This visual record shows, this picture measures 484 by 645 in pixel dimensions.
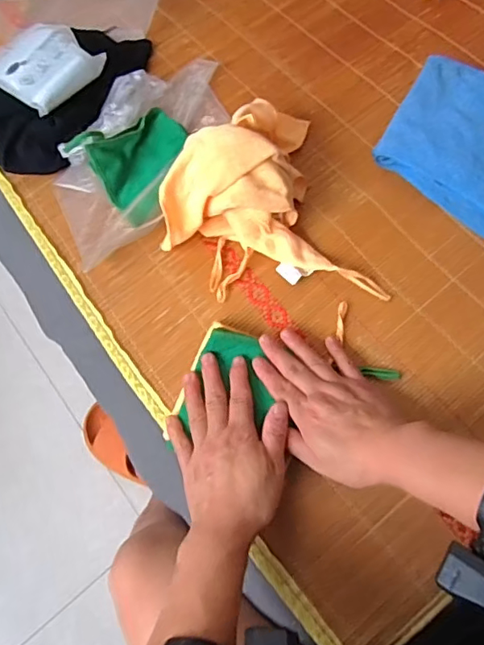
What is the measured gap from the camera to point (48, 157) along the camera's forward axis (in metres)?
0.614

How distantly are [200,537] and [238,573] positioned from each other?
39 mm

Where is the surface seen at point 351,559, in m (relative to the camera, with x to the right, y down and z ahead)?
(0.095, 0.202, 0.459)

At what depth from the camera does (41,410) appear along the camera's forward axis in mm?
1063

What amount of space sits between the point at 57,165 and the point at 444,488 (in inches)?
20.84

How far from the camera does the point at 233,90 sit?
64.3 cm

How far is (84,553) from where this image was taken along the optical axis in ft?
3.185

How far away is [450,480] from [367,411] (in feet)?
0.302

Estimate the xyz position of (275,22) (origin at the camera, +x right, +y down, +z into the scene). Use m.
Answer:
(0.047, -0.417, 0.692)

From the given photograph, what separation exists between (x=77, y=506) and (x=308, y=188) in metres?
0.739

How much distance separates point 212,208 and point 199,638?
14.04 inches

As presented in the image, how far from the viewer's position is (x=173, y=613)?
14.97 inches

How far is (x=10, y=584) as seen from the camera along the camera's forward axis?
39.59 inches

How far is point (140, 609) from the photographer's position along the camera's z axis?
50.1 centimetres

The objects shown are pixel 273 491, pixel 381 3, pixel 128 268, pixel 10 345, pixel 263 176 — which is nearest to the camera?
pixel 273 491

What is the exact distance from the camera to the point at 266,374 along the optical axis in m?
0.493

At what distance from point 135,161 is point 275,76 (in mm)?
215

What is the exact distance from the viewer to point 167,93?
2.120ft

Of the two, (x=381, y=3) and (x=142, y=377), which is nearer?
(x=142, y=377)

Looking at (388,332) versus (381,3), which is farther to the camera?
(381,3)

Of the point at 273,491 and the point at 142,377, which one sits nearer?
the point at 273,491

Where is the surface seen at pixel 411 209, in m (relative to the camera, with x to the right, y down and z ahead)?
(0.184, -0.123, 0.545)

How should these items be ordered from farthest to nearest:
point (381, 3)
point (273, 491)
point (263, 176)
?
point (381, 3)
point (263, 176)
point (273, 491)
